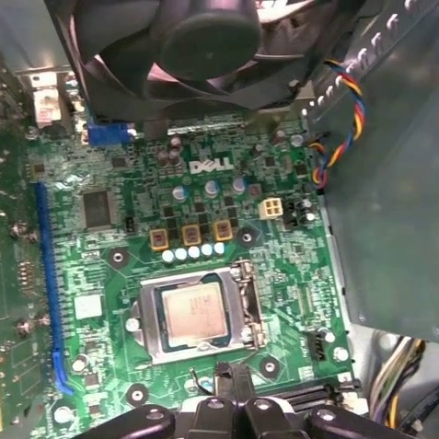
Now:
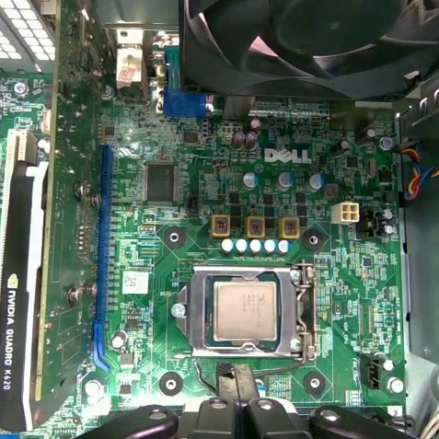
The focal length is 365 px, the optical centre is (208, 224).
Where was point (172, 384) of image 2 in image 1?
[138, 395]
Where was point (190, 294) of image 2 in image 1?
[141, 308]
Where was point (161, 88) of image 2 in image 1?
[84, 121]
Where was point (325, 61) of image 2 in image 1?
[217, 81]
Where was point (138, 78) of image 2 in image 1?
[57, 116]
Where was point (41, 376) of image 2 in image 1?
[0, 408]
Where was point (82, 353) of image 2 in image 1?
[43, 382]
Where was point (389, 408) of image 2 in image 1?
[339, 375]
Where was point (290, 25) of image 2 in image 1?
[171, 60]
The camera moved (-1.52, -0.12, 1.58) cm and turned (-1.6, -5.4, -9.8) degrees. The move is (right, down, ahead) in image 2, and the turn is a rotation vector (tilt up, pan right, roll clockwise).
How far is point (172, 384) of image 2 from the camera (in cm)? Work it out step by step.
In image 1: (138, 395)
Lens distortion: small
Without the rotation = (138, 395) rotated by (1.6, 5.4, 9.8) degrees = (147, 369)
Shift in x = 147 - 172 = -25 px
Pixels from centre = 147 - 208 = -61 px
Depth = (focal length · move right - pixels from centre · move ahead) / shift = (365 · (-1.52) - (-61) · 1.58) / (-25) = (-554.8 - (-96.38)) / (-25) = -458.42 / (-25) = 18.3 cm
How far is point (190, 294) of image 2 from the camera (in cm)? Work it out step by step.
In image 1: (141, 308)
Lens distortion: small
Without the rotation = (141, 308) rotated by (1.6, 5.4, 9.8) degrees = (164, 287)
Shift in x = 164 - 190 = -26 px
Pixels from centre = 164 - 208 = -44 px
Depth = (focal length · move right - pixels from centre · move ahead) / shift = (365 · (-1.52) - (-44) · 1.58) / (-26) = (-554.8 - (-69.52)) / (-26) = -485.28 / (-26) = 18.7 cm
